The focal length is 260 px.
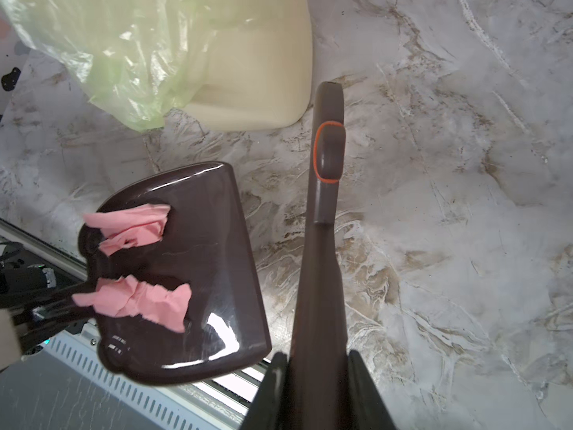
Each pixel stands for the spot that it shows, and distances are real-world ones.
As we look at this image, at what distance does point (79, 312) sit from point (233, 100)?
239 millimetres

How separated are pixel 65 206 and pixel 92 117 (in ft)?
0.493

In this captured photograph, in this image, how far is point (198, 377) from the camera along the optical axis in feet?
0.774

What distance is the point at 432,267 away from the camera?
0.320m

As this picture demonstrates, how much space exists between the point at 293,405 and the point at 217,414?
14.96 inches

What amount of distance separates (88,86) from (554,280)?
48.8cm

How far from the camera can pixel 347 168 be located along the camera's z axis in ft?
1.199

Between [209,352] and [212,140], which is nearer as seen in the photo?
[209,352]

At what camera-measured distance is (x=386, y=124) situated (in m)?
0.357

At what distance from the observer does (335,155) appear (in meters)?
0.138

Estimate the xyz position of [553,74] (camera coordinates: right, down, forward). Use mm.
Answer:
(345, -170, 302)

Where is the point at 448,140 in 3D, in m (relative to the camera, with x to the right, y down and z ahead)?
(0.218, -0.093, 0.330)

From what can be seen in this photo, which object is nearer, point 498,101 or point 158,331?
point 158,331

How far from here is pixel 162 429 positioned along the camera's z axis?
399 millimetres

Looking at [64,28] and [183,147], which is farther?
[183,147]

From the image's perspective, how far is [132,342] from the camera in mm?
246

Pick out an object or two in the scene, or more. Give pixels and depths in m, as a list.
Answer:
- dustpan (218,246): 0.235 m
- brush (320,286): 0.108 m

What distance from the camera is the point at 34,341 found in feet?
0.783
